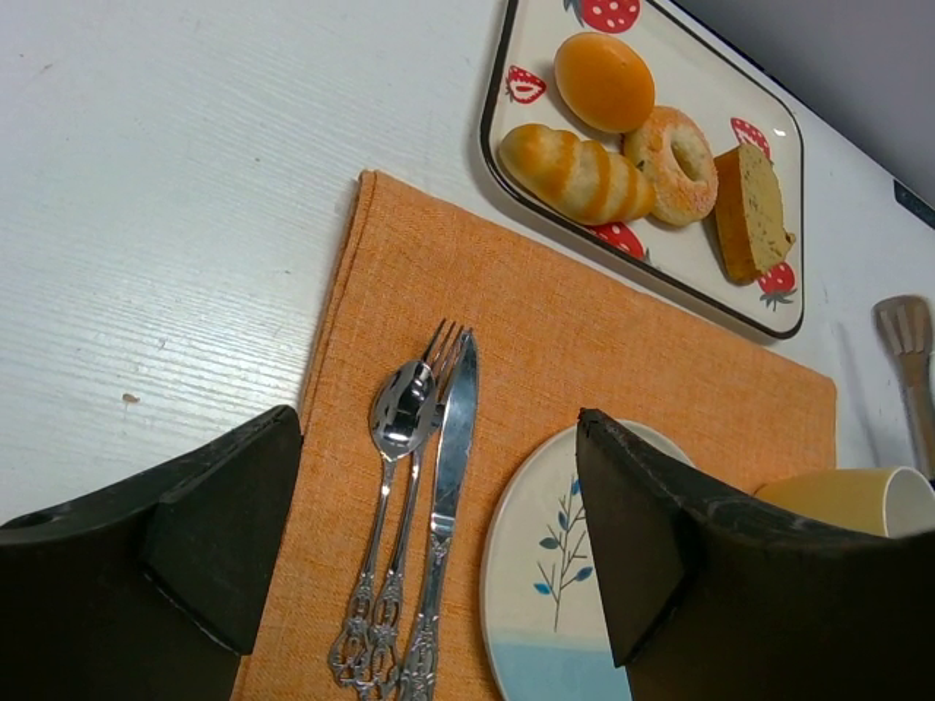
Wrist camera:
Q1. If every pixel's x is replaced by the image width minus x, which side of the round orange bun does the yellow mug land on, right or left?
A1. left

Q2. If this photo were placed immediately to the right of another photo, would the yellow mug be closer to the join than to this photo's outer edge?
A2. no

